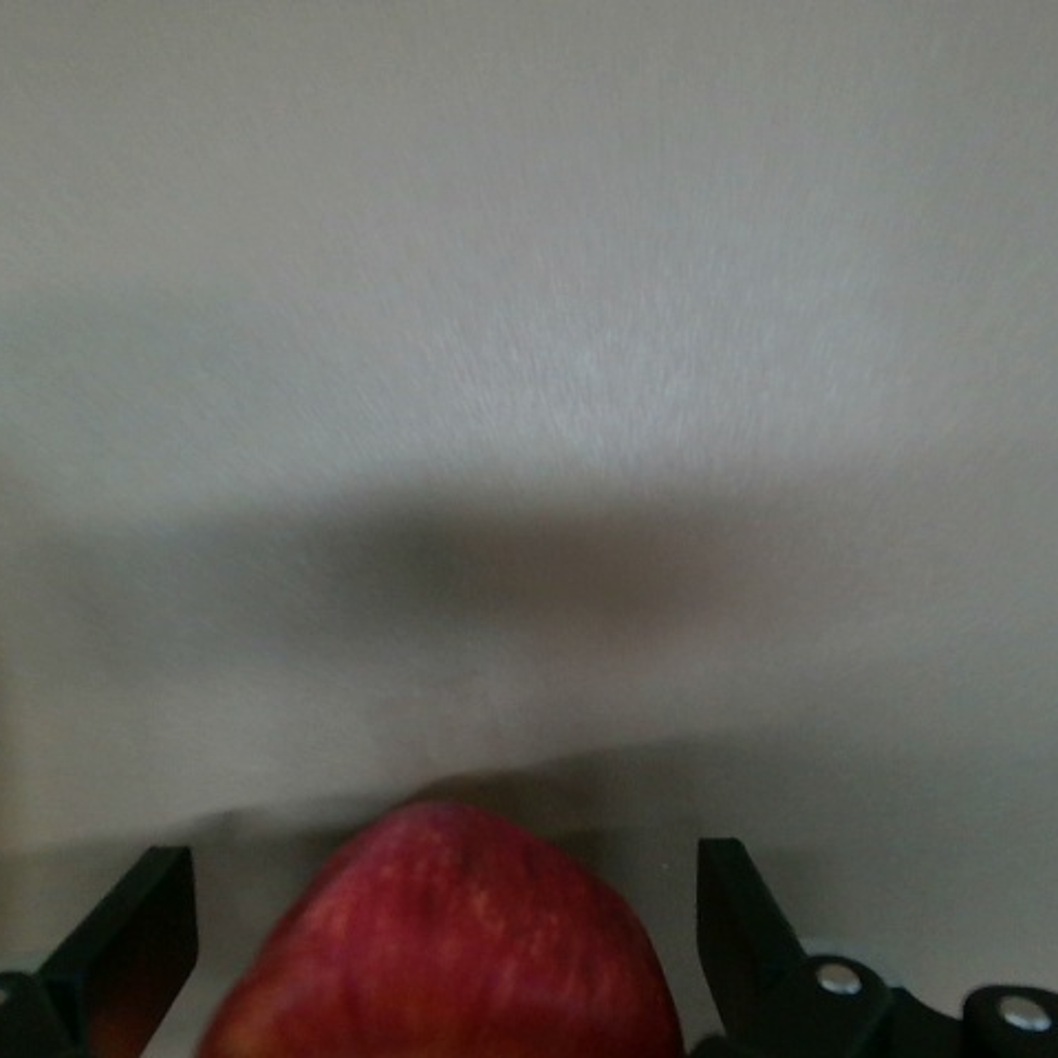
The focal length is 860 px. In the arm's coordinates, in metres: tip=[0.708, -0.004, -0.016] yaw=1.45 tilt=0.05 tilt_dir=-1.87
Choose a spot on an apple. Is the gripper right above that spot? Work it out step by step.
Apple: pixel (450, 937)
Going straight down, the gripper lands at: (451, 861)
Offset right in the picture ≈ 0.005 m
Offset up in the picture ≈ 0.009 m (as if seen from straight overhead; perspective puts the point's pixel below the landing spot)
Picture right, in the arm's axes = (cos(yaw), sin(yaw)) = (cos(1.45), sin(1.45)) = (0.121, 0.993)
Picture up, in the arm's axes = (-sin(yaw), cos(yaw)) = (-0.993, 0.121)
Move = offset right · picture right + offset up · picture up = 0.005 · (0.121, 0.993) + 0.009 · (-0.993, 0.121) = (-0.008, 0.006) m
Goal = tip + move = (0.708, -0.004) + (-0.008, 0.006) = (0.700, 0.002) m
Distance to move = √((-0.008)² + 0.006²) = 0.010 m
Lined up (within 0.02 m)? 0.010 < 0.02, so yes
